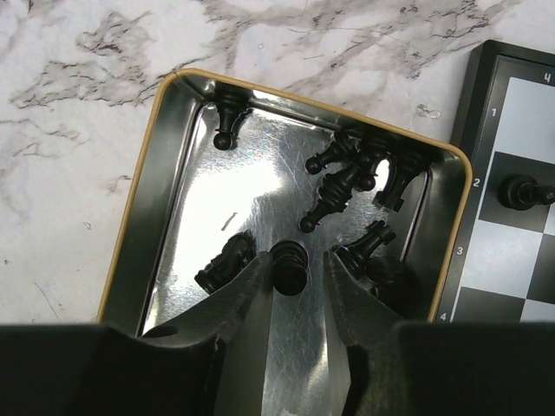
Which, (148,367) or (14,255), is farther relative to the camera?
(14,255)

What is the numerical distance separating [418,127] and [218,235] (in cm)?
11.0

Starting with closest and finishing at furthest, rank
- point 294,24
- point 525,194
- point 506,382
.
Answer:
point 506,382 < point 525,194 < point 294,24

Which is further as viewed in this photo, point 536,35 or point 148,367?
point 536,35

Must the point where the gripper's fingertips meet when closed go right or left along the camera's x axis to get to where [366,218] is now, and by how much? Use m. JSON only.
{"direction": "right", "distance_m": 0.035}

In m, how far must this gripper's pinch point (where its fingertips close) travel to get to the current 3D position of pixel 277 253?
0.026

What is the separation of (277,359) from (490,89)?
0.161m

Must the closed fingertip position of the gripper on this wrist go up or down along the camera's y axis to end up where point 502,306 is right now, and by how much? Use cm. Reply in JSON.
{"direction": "down", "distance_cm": 2.5}

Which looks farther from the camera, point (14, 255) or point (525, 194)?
point (14, 255)

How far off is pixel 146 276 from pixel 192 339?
12.1cm

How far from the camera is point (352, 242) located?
0.587 ft

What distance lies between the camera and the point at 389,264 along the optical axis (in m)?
0.170

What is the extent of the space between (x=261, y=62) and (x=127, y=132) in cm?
7.1

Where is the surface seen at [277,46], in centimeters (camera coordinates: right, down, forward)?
(0.0, -7.6, 17.7)

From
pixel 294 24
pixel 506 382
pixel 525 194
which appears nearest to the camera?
pixel 506 382

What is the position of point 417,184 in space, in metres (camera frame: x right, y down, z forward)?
(0.067, -0.011, 0.174)

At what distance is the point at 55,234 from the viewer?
19.3 cm

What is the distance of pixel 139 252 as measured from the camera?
0.160 m

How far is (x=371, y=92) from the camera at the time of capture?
176 millimetres

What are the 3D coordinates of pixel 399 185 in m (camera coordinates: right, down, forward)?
(0.055, -0.010, 0.165)

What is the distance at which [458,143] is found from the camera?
0.163 m

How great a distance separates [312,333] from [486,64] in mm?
149

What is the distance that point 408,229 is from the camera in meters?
0.176

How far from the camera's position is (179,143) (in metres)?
0.173

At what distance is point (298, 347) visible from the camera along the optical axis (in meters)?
0.186

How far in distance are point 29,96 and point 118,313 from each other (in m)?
0.113

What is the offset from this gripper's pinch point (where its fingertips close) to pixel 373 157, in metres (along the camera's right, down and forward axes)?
(0.034, -0.043, 0.012)
